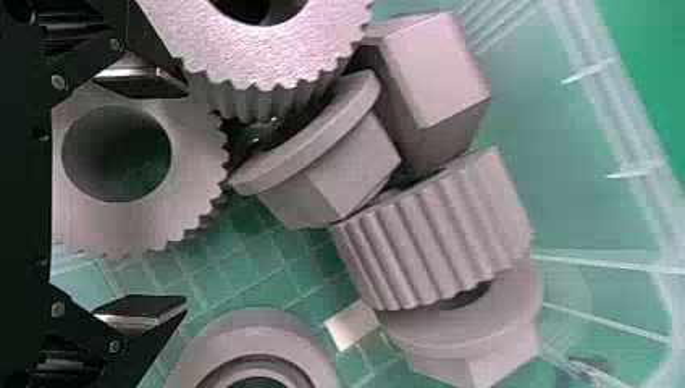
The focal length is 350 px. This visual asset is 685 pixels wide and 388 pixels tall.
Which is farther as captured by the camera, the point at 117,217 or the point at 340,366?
the point at 340,366

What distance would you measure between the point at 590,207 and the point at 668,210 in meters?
0.03

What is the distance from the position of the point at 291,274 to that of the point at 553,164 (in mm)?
174

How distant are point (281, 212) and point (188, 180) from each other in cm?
5.1

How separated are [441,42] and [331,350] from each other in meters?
0.21

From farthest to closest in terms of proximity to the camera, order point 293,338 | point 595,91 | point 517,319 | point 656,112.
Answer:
1. point 656,112
2. point 293,338
3. point 517,319
4. point 595,91

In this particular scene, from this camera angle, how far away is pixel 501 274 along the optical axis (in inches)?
7.79

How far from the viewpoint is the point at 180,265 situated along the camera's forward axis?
22.7cm

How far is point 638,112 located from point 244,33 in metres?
0.17

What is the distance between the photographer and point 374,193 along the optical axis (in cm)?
18.2

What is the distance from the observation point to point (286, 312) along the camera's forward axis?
23.1 centimetres

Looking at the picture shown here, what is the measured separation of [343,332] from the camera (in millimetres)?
249

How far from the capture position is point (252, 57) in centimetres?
15.2

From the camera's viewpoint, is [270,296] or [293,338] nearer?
[293,338]

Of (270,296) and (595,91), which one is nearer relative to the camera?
(595,91)

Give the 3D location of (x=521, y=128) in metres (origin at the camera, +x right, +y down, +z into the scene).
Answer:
(0.097, -0.038, 0.190)

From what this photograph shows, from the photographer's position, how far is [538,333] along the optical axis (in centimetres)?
21.3

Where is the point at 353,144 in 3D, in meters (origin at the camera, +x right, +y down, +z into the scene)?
(0.004, -0.026, 0.175)

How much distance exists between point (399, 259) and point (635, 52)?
36.6cm

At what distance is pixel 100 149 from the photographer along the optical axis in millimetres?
202

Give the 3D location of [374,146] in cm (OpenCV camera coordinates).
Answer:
(1.5, -2.6, 18.0)

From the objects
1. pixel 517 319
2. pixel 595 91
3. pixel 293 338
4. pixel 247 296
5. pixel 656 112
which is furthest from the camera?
pixel 656 112

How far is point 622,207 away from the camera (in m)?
0.16
